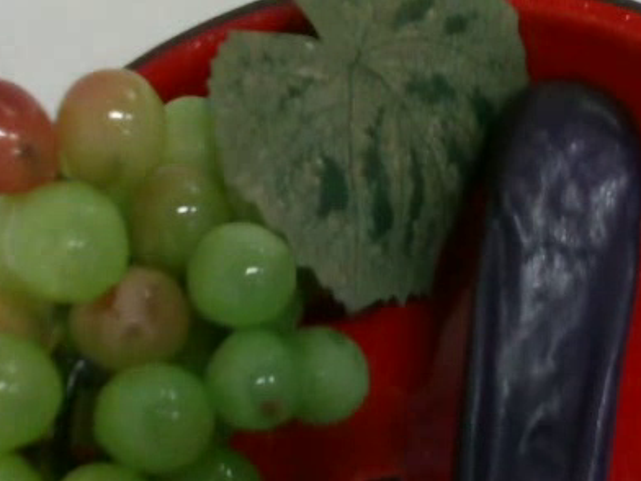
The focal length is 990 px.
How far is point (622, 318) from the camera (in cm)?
20.7
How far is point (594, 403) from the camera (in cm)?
20.4
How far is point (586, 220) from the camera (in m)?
0.206
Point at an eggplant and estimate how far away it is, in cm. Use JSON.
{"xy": [560, 264], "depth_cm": 20.4}
